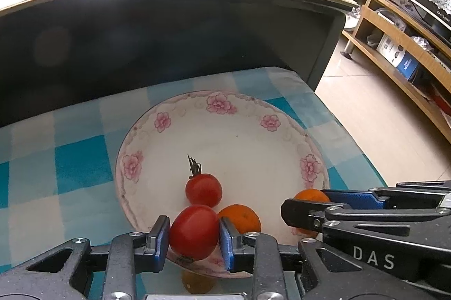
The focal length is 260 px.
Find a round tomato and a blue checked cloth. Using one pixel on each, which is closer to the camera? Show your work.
Round tomato: pixel (195, 229), depth ~ 13.9 cm
Blue checked cloth: pixel (28, 186), depth ~ 21.7 cm
Comparison: 13.9 < 21.7
Closer: round tomato
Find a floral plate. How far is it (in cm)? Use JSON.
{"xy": [262, 158], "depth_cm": 25.1}
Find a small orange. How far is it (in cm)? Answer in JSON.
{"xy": [241, 215], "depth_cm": 18.4}
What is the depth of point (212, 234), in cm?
14.1
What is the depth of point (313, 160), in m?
0.227
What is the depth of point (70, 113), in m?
0.267
